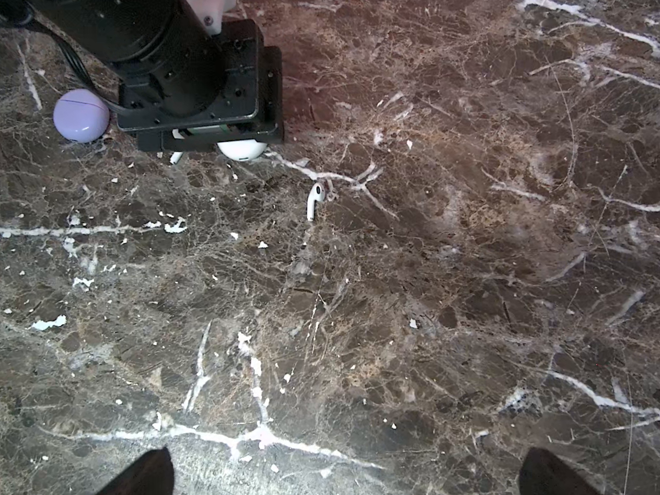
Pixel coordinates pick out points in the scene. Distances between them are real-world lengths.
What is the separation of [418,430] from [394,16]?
14.73 inches

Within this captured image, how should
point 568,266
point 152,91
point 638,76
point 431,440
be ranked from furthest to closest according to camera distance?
1. point 638,76
2. point 568,266
3. point 431,440
4. point 152,91

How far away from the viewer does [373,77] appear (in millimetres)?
358

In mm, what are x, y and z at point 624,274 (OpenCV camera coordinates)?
(252, 22, 289)

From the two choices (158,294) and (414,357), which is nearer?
(414,357)

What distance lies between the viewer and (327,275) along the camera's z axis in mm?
313

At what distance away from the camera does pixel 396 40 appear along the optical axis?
36.6 cm

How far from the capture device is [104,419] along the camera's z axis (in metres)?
0.299

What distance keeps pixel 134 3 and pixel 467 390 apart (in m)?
0.315

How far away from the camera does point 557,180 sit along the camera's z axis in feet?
1.034

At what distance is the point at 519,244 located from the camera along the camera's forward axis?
0.304m

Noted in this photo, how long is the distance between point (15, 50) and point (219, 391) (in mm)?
412

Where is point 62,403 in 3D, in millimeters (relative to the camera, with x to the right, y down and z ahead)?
(-230, 127, 306)

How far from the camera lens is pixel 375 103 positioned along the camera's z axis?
35.0 cm

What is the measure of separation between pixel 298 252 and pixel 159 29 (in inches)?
7.11

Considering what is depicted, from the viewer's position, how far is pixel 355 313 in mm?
302

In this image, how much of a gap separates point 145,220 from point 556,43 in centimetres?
43.1

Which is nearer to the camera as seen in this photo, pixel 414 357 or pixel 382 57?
pixel 414 357

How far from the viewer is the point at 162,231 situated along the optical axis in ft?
1.107

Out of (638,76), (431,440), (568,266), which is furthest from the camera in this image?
(638,76)

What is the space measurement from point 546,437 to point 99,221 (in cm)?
43.2

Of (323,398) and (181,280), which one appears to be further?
(181,280)

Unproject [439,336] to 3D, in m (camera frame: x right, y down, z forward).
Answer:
(0.093, 0.072, 0.291)
